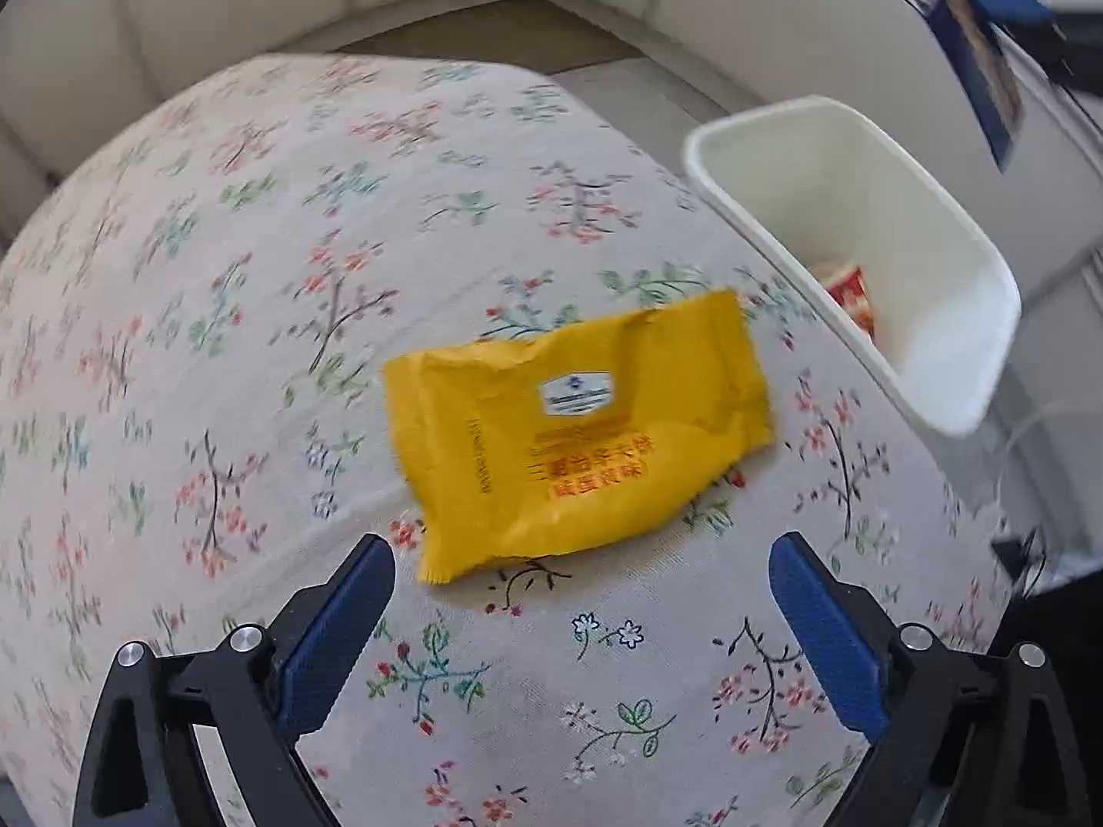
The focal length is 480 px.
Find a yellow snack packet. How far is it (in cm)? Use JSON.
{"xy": [578, 424], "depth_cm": 15.1}
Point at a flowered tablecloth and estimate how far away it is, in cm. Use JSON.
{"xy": [201, 370], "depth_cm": 15.3}
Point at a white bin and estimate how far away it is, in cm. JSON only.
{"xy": [893, 255], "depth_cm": 33.6}
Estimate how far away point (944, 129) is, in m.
0.36
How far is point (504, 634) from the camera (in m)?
0.14
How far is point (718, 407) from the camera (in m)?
0.16
